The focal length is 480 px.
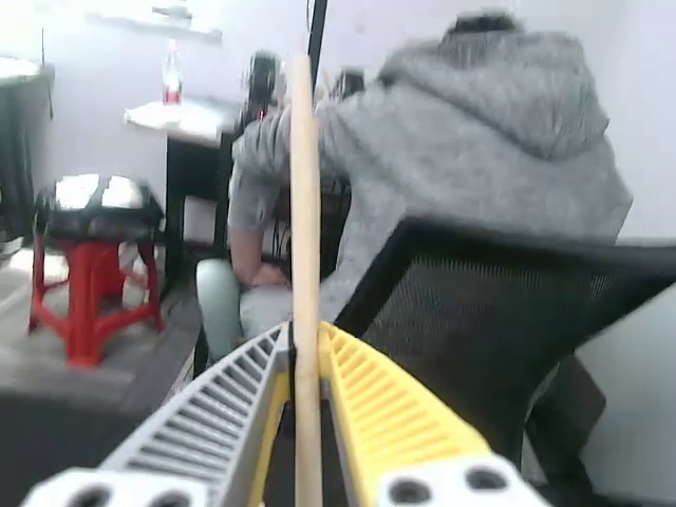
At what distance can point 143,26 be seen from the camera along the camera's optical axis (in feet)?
6.739

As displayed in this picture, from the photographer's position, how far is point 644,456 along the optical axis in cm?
112.8

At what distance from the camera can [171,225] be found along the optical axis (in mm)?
1922

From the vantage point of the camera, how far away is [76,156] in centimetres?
225.0

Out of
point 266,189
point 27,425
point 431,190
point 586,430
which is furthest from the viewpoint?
point 586,430

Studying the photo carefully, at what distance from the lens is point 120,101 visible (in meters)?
2.164

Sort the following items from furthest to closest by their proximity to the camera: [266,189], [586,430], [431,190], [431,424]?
[586,430] > [266,189] > [431,190] > [431,424]

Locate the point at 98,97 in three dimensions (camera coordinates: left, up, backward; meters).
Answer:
(1.018, 0.669, -2.157)

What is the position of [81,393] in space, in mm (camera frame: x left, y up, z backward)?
(725, -433, -1430)

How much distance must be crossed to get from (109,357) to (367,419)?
1.688 metres

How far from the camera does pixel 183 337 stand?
174.0 centimetres

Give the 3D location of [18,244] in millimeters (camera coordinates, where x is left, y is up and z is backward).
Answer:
(1318, 12, -2064)

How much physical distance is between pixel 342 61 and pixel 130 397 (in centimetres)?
156.1

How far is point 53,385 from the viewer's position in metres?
1.437

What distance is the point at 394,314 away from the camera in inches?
19.42

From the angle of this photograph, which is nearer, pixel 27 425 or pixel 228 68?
pixel 27 425

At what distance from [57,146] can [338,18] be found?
140.2cm

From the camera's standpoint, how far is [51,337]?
1621mm

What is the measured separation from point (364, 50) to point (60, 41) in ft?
4.297

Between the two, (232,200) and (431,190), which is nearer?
(431,190)

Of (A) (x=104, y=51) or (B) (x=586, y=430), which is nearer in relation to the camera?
(B) (x=586, y=430)

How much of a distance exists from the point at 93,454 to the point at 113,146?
2.089m

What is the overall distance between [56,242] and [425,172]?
1173 mm
